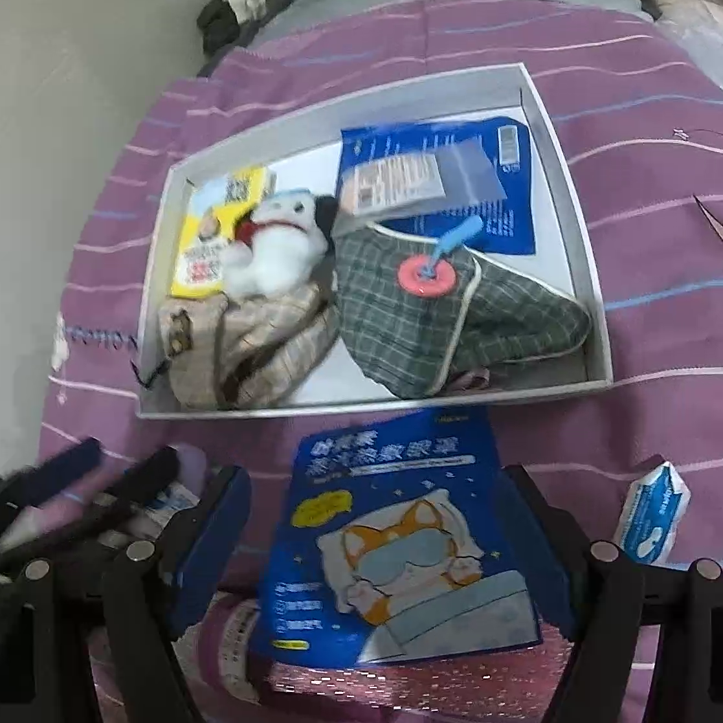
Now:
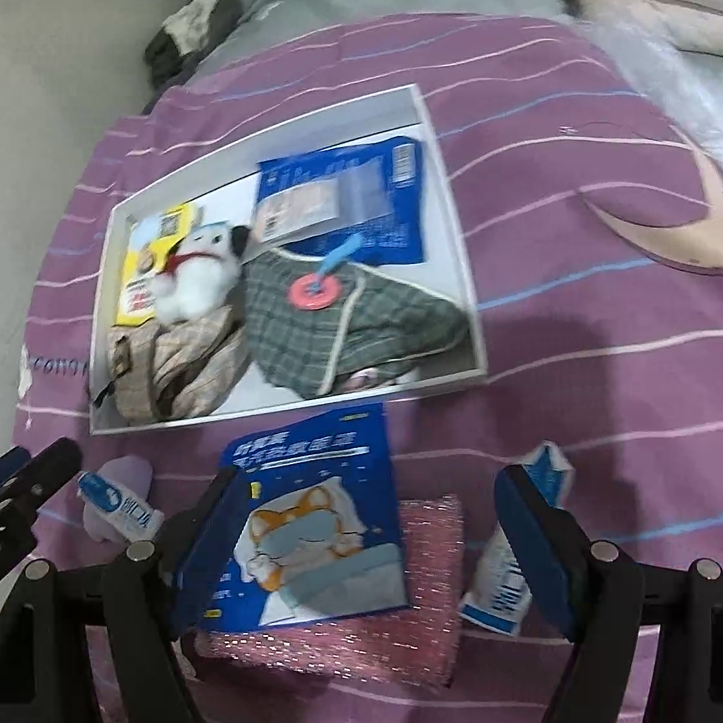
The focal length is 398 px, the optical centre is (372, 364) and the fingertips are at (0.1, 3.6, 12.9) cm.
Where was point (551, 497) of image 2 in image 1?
[667, 521]
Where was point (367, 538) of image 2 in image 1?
[486, 563]
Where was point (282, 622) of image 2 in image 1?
[388, 660]
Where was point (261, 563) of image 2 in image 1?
[362, 590]
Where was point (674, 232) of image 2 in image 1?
out of view
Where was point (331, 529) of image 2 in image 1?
[443, 551]
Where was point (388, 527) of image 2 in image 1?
[507, 551]
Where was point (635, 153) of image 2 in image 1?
out of view
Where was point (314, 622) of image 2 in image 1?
[426, 659]
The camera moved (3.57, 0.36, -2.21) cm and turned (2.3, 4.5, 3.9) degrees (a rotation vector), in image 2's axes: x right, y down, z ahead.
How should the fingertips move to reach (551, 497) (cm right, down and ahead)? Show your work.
Match in image 1: (667, 521)
Lens distortion: too large to triangulate
Estimated depth ~ 14.1 cm
Right of the camera ~ 7.2 cm
Down from the camera ~ 5.3 cm
Offset = (right, down, depth) - fingertips = (7.2, 5.3, 14.1) - (0.1, 3.6, 12.9) = (7.1, 1.7, 1.2) cm
Between the fingers? no
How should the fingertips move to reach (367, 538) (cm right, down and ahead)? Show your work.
Match in image 1: (486, 563)
Lens distortion: too large to triangulate
Estimated depth ~ 13.9 cm
Right of the camera ~ -0.2 cm
Down from the camera ~ 6.5 cm
Offset = (right, down, depth) - fingertips = (-0.2, 6.5, 13.9) - (0.1, 3.6, 12.9) = (-0.3, 2.9, 1.0) cm
Between the fingers? no
